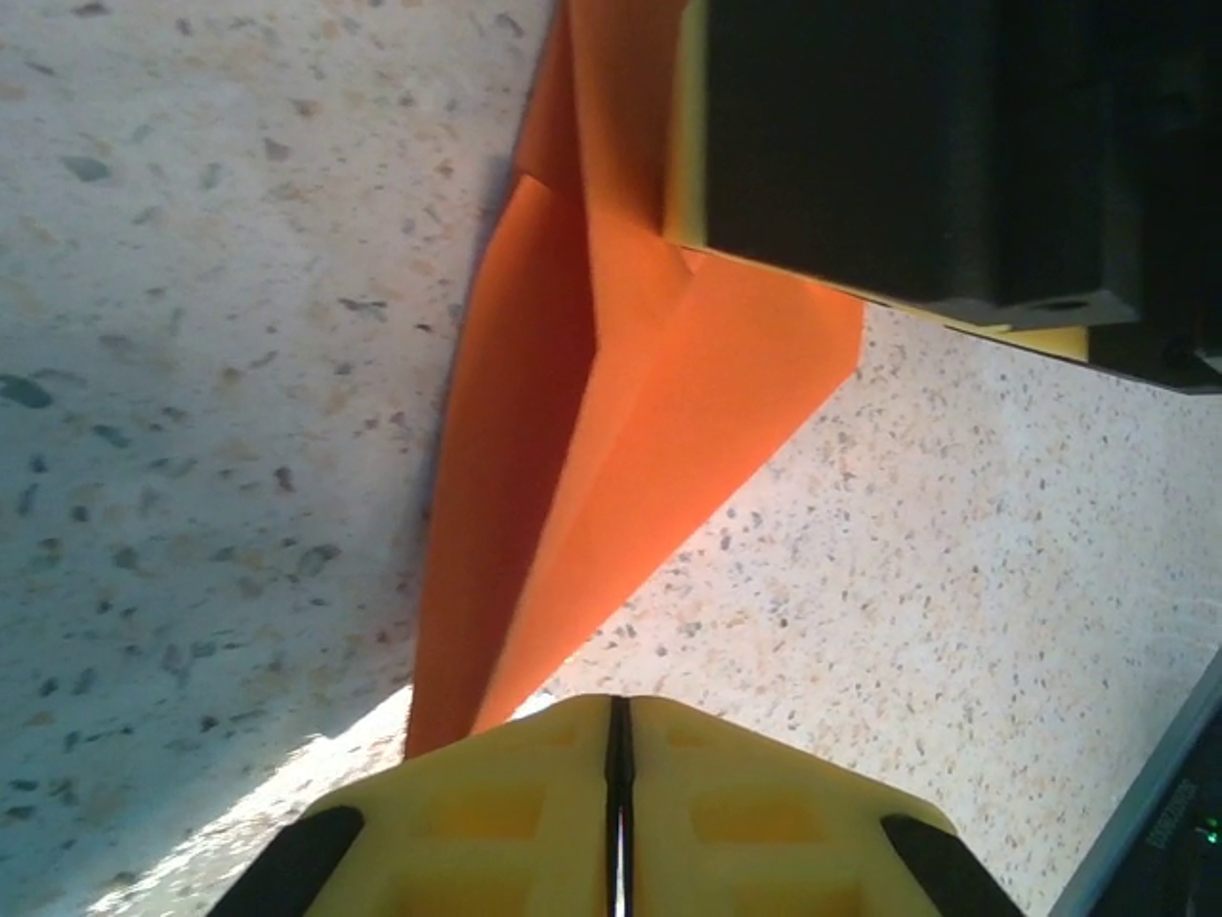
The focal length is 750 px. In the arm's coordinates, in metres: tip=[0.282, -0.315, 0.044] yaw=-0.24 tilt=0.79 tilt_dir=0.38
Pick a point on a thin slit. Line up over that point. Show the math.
Thin slit: pixel (615, 736)
Spot straight below the gripper: (499, 667)
Gap right in the picture ~ -0.010 m (measured in the arm's xy plane; from this camera angle, the point appears right of the landing spot)
Gap up in the picture ~ 0.006 m (measured in the arm's xy plane; from this camera angle, the point appears below the landing spot)
Picture right, in the arm's axes = (cos(yaw), sin(yaw)) = (cos(-0.24), sin(-0.24)) = (0.971, -0.238)
Picture up, in the arm's axes = (-sin(yaw), cos(yaw)) = (0.238, 0.971)
Move = gap right * picture right + gap up * picture up = -0.010 * (0.971, -0.238) + 0.006 * (0.238, 0.971) = (-0.008, 0.008) m
Goal = tip + move = (0.282, -0.315) + (-0.008, 0.008) = (0.274, -0.307) m
Distance to move = sqrt((-0.008)**2 + 0.008**2) = 0.011 m
Lined up to begin with (within 0.02 m)? 0.011 < 0.02, so yes
